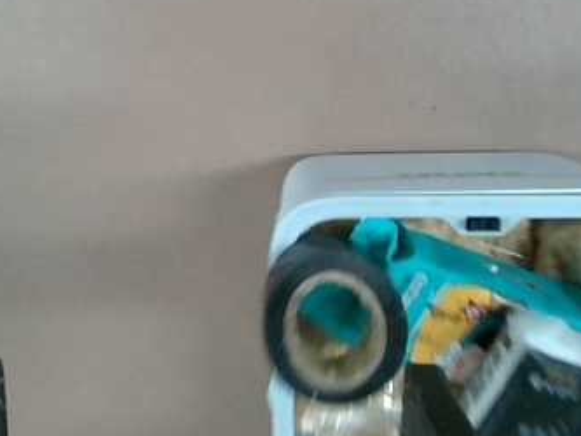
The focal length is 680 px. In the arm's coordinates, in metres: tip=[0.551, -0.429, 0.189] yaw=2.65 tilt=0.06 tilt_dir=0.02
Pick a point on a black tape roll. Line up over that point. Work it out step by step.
Black tape roll: at (332, 320)
Going straight down, the gripper lands at: (247, 224)
Error right in the image ≈ 0.035 m
Error up in the image ≈ -0.005 m
Image right, in the arm's axes = (cos(yaw), sin(yaw)) = (cos(2.65), sin(2.65)) = (-0.882, 0.472)
Image up, in the arm's axes = (-sin(yaw), cos(yaw)) = (-0.472, -0.882)
Move = error right × image right + error up × image up = 0.035 × (-0.882, 0.472) + (-0.005) × (-0.472, -0.882) = (-0.029, 0.021) m
New position = tip + move = (0.551, -0.429) + (-0.029, 0.021) = (0.522, -0.408) m
Length of the move = √((-0.029)² + 0.021²) = 0.036 m
Lined up before moving (within 0.02 m)? 0.036 ≥ 0.02, so no
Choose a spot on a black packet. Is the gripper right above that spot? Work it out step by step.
Black packet: at (555, 384)
Going straight down, the gripper lands at: (247, 224)
Error right in the image ≈ 0.108 m
Error up in the image ≈ -0.024 m
Image right, in the arm's axes = (cos(yaw), sin(yaw)) = (cos(2.65), sin(2.65)) = (-0.882, 0.472)
Image up, in the arm's axes = (-sin(yaw), cos(yaw)) = (-0.472, -0.882)
Move = error right × image right + error up × image up = 0.108 × (-0.882, 0.472) + (-0.024) × (-0.472, -0.882) = (-0.084, 0.072) m
New position = tip + move = (0.551, -0.429) + (-0.084, 0.072) = (0.467, -0.357) m
Length of the move = √((-0.084)² + 0.072²) = 0.111 m
Lined up (within 0.02 m)? 0.111 ≥ 0.02, so no
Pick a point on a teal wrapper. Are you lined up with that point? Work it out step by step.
Teal wrapper: at (503, 279)
Going straight down, the gripper lands at: (247, 224)
Error right in the image ≈ 0.097 m
Error up in the image ≈ 0.005 m, after correcting for the viewing angle (in raw pixels, the point is below the landing spot)
Image right, in the arm's axes = (cos(yaw), sin(yaw)) = (cos(2.65), sin(2.65)) = (-0.882, 0.472)
Image up, in the arm's axes = (-sin(yaw), cos(yaw)) = (-0.472, -0.882)
Move = error right × image right + error up × image up = 0.097 × (-0.882, 0.472) + 0.005 × (-0.472, -0.882) = (-0.088, 0.041) m
New position = tip + move = (0.551, -0.429) + (-0.088, 0.041) = (0.463, -0.388) m
Length of the move = √((-0.088)² + 0.041²) = 0.097 m
Lined up (within 0.02 m)? 0.097 ≥ 0.02, so no
